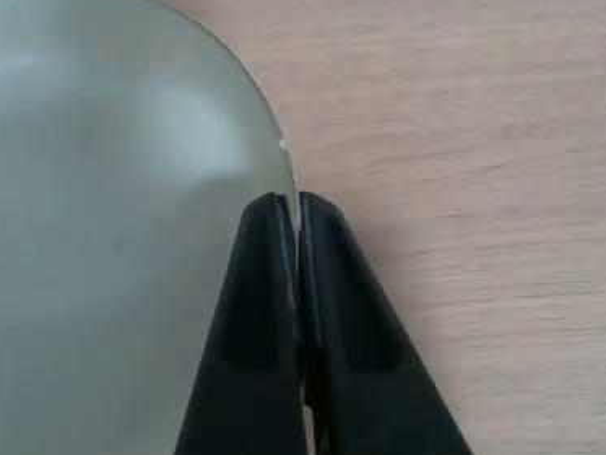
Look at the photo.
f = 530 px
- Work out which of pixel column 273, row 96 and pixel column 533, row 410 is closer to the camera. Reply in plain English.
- Pixel column 533, row 410 sits closer.
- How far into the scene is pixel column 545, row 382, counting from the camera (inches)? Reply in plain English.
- Pixel column 545, row 382 sits about 5.0 inches away.
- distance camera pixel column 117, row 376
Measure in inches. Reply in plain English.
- The camera is 5.3 inches from pixel column 117, row 376.
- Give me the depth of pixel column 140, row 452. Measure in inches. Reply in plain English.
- Around 5.2 inches.
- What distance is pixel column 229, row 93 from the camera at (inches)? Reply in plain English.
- Estimated at 5.4 inches.
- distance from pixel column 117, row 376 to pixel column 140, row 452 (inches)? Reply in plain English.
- Straight line: 0.8 inches.
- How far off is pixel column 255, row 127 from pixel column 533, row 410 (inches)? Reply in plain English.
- I'd say 3.7 inches.
